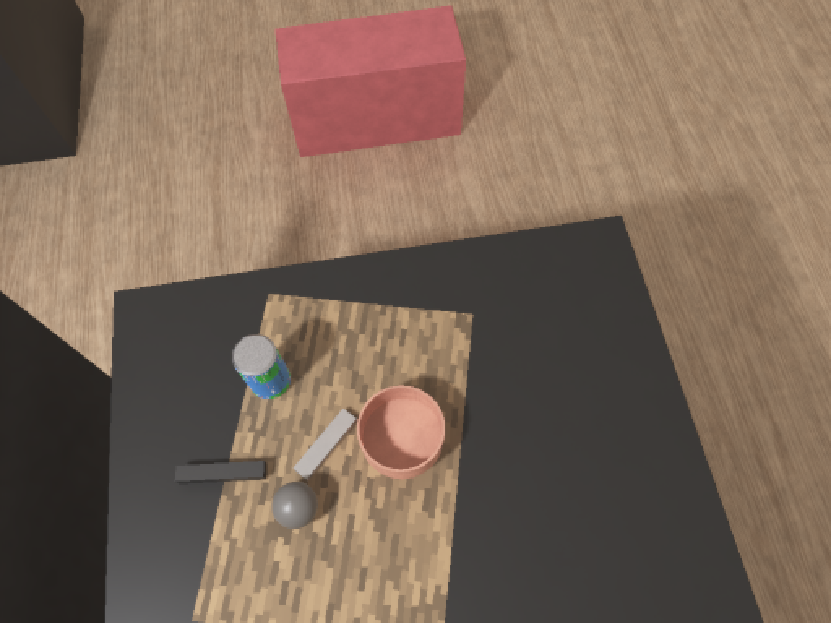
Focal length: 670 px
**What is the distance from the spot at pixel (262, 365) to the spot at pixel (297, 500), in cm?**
19.9 cm

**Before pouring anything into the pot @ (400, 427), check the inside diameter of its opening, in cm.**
12.4 cm

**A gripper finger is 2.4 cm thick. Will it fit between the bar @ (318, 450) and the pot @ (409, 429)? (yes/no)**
No

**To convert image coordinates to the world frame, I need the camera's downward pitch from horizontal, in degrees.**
65 deg

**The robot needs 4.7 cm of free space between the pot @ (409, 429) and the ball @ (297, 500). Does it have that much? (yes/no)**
Yes

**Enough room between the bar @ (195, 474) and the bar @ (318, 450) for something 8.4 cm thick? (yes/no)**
No

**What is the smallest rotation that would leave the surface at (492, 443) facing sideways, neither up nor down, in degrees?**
90 deg

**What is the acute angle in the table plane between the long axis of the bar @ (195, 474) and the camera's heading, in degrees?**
89 deg

